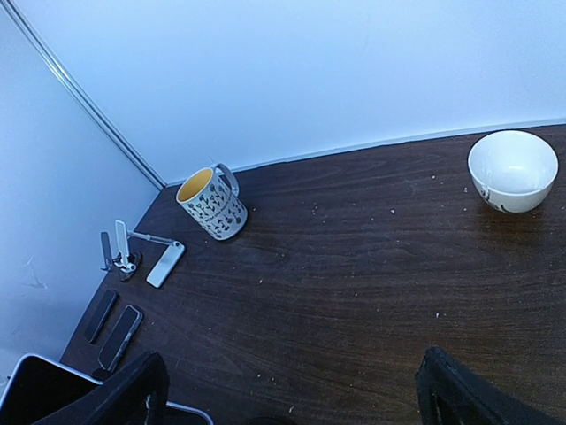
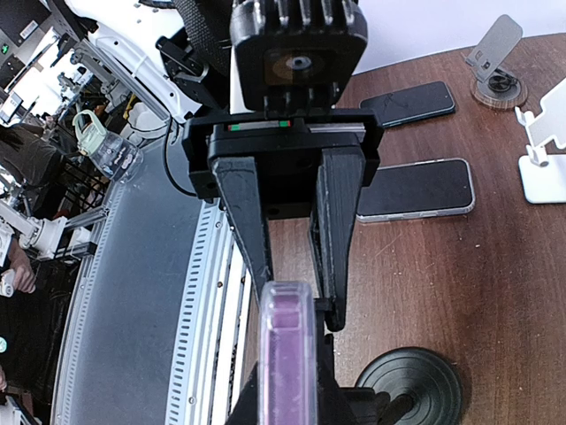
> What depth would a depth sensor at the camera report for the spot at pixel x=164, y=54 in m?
around 0.212 meters
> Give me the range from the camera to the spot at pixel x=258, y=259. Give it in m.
around 0.120 meters
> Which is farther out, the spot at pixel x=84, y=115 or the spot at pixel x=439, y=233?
the spot at pixel x=84, y=115
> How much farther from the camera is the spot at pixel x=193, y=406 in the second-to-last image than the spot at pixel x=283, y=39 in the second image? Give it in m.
0.285 meters
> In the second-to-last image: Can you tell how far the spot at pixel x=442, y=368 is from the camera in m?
around 0.075 meters
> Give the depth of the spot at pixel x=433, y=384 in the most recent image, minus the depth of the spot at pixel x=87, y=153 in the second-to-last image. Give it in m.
-0.555 meters
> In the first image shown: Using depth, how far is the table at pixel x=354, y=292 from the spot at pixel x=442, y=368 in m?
around 0.297 meters
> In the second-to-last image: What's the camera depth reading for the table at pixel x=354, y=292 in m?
around 0.364 meters
